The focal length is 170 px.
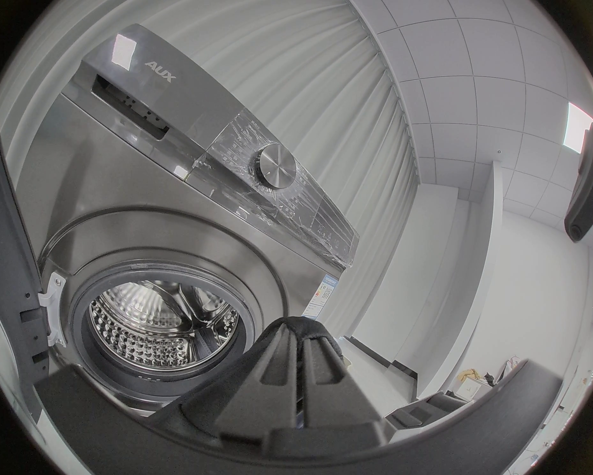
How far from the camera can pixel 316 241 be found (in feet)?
0.962

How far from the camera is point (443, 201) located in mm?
2094

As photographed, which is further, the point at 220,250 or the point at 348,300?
the point at 348,300

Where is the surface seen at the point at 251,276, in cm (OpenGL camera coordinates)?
(-7.1, -6.2, -25.5)

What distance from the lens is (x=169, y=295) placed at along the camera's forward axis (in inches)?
16.24

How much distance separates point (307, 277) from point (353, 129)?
1.206 m

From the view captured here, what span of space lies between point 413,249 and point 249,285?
259.3cm

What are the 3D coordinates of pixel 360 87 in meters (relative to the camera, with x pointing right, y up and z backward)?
(0.521, 1.207, -0.987)

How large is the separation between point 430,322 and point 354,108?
100.39 inches

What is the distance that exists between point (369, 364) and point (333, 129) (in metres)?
2.502

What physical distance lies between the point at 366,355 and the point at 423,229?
2.009 meters

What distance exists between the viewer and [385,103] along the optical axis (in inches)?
49.02

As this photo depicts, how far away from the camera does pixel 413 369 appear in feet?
4.978

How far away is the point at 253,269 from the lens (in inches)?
9.94

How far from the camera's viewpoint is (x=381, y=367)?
5.410ft

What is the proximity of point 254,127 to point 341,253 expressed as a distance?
0.287 m

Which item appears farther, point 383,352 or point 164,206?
point 383,352

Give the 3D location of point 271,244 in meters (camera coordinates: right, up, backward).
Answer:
(-0.037, -0.011, -0.247)

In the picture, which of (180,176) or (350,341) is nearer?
(180,176)

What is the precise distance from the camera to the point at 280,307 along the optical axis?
1.007 feet

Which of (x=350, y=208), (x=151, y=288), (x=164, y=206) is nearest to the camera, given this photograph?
(x=164, y=206)

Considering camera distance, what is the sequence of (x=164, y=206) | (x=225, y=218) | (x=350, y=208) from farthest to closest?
(x=350, y=208) → (x=225, y=218) → (x=164, y=206)

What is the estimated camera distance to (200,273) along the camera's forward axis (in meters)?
0.198
